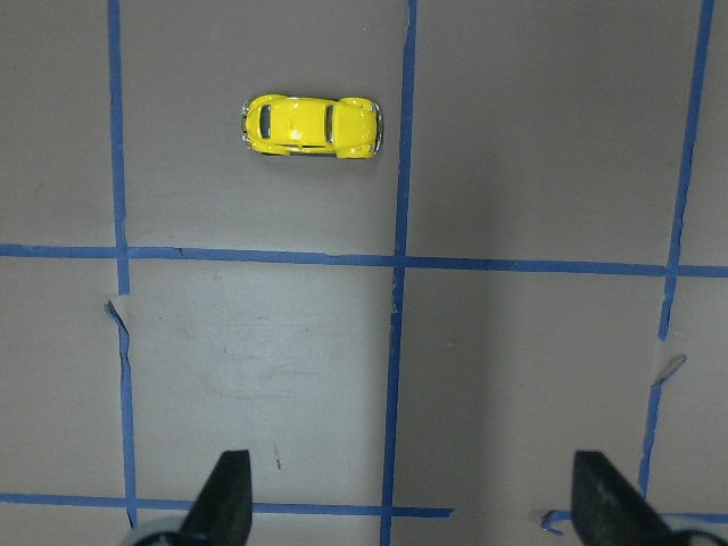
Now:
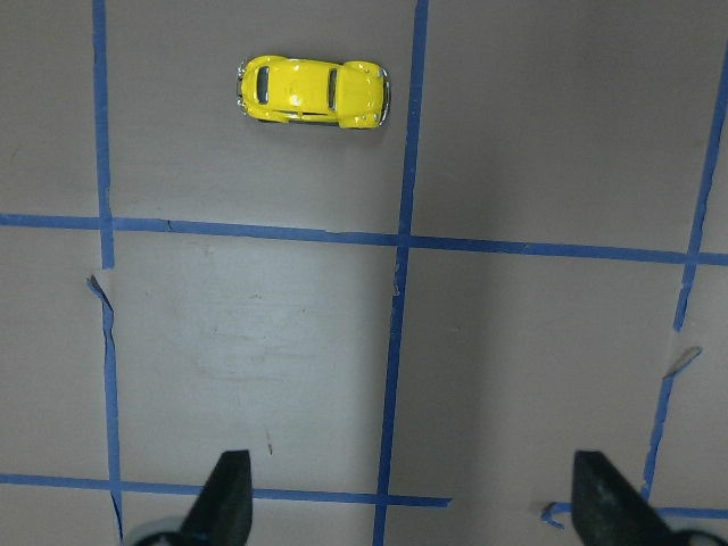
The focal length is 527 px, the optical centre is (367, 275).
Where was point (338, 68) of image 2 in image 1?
[334, 104]
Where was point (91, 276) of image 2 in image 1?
[108, 302]
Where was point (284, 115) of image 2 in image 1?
[286, 148]
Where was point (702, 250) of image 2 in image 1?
[681, 263]
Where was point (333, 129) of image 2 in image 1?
[331, 159]
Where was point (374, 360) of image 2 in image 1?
[375, 375]
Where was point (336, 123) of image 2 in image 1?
[333, 154]
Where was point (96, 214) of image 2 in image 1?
[112, 244]
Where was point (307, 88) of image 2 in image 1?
[306, 123]
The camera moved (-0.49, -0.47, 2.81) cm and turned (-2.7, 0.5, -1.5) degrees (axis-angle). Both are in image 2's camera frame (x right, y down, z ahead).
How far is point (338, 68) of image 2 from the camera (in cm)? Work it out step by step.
Match in image 1: (334, 104)
Lens distortion: small
With the camera's turn undone = (334, 104) rotated by (2.7, -0.5, 1.5) degrees = (334, 75)
Disparity in y = 75 - 68 = 7 px, too small to triangulate
Estimated depth: about 38.3 cm
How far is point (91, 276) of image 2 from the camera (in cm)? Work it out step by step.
Match in image 1: (108, 302)
Lens distortion: small
With the camera's turn undone = (108, 302) rotated by (2.7, -0.5, 1.5) degrees = (102, 270)
Disparity in x = 102 - 91 = 11 px
Pixels from centre = 102 - 367 = -265 px
Depth = (focal length * move right - pixels from centre * move ahead) / disparity = (527 * (-0.49) - (-265) * 2.81) / 11 = (-258.23 - (-744.65)) / 11 = 486.42 / 11 = 44.2 cm
